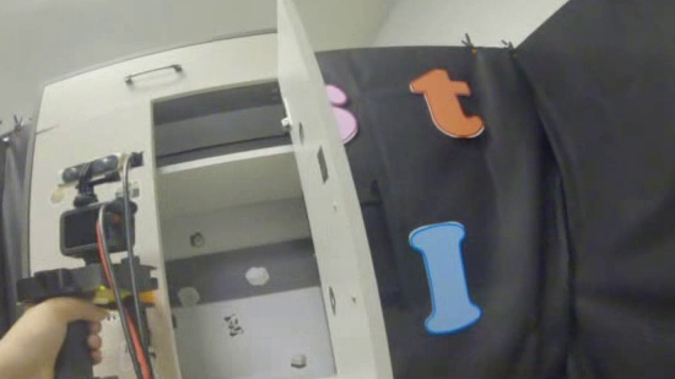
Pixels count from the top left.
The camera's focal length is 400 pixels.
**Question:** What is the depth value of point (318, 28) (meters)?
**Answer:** 2.462 meters, roughly.

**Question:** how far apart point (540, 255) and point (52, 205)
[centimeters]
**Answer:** roughly 115.9 centimeters

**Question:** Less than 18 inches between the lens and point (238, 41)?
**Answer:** No

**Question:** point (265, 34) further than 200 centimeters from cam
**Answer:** No

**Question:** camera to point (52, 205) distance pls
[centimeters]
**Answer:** Somewhere near 52.3 centimeters.

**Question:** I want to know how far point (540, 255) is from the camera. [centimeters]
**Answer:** 100.1 centimeters or so.

